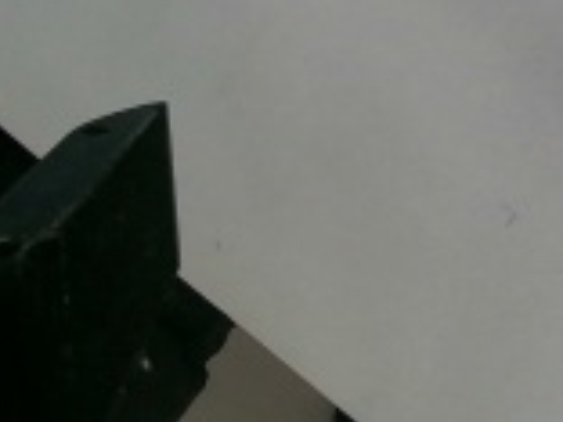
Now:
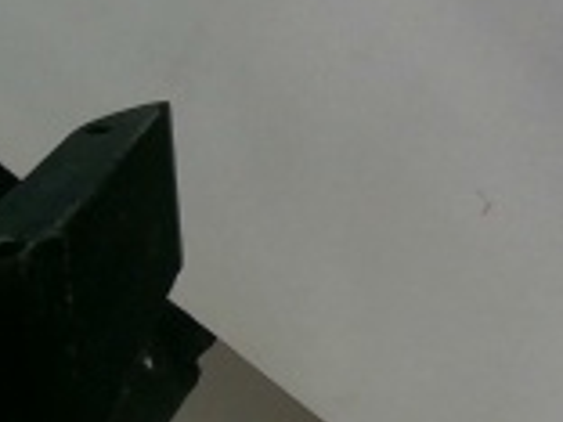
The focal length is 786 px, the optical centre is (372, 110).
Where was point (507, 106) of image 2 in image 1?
[532, 125]
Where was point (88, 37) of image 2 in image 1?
[139, 51]
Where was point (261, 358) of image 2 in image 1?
[293, 357]
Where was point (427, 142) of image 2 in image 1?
[457, 157]
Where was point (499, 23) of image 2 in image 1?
[528, 48]
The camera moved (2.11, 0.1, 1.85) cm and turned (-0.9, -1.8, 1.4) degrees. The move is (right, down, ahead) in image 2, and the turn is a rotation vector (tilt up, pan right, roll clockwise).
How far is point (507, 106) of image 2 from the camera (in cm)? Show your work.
Same point in image 1: (532, 125)
Lens distortion: small
Without the rotation = (532, 125) rotated by (0.9, 1.8, -1.4) degrees = (558, 108)
Parallax in x = 558 - 507 = 51 px
Pixels from centre = 558 - 372 = 186 px
Depth = (focal length * move right - pixels from centre * move ahead) / parallax = (786 * 2.11 - 186 * 1.85) / 51 = (1658.46 - 344.1) / 51 = 1314.36 / 51 = 25.8 cm
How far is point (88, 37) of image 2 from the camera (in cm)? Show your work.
Same point in image 1: (139, 51)
Lens distortion: small
Without the rotation = (139, 51) rotated by (0.9, 1.8, -1.4) degrees = (164, 45)
Parallax in x = 164 - 88 = 76 px
Pixels from centre = 164 - 372 = -208 px
Depth = (focal length * move right - pixels from centre * move ahead) / parallax = (786 * 2.11 - (-208) * 1.85) / 76 = (1658.46 - (-384.8)) / 76 = 2043.26 / 76 = 26.9 cm
